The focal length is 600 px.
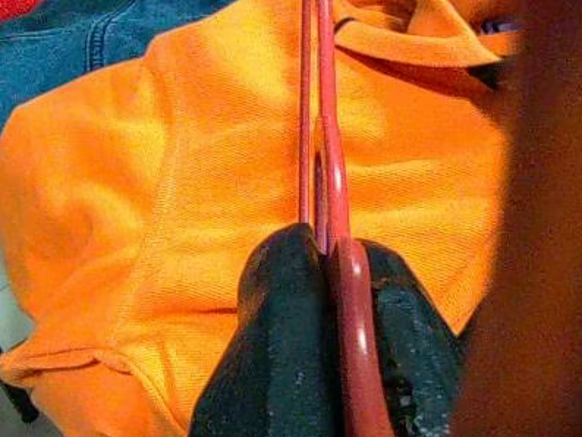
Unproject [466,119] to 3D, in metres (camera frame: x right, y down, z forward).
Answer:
(0.064, -0.036, 0.219)

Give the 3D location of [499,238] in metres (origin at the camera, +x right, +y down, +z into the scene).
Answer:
(0.020, 0.002, 0.058)

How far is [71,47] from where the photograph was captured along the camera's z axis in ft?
1.094

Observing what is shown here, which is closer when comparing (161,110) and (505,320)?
(505,320)

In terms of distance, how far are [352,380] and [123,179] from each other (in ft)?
0.577

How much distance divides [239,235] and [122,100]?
0.285 feet

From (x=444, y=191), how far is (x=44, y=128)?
0.537 ft

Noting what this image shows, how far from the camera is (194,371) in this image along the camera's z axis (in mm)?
187

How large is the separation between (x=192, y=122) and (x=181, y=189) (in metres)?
0.029

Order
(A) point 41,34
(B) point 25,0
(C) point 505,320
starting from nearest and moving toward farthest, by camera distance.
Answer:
(C) point 505,320 → (A) point 41,34 → (B) point 25,0

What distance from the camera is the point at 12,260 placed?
0.771ft

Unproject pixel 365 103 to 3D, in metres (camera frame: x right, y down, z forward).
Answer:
(0.027, -0.043, 0.221)

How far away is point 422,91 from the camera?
0.224m

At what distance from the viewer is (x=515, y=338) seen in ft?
0.171

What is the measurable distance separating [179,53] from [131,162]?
5.3cm

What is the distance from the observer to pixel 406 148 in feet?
0.701

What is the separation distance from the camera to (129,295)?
0.196m

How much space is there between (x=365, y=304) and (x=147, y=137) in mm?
176

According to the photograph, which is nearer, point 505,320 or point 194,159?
point 505,320

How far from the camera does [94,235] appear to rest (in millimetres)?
211

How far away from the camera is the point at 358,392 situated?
2.40 inches

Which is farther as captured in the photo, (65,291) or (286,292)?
(65,291)

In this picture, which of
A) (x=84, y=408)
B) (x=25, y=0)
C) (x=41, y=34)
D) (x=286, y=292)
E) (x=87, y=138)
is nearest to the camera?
(x=286, y=292)
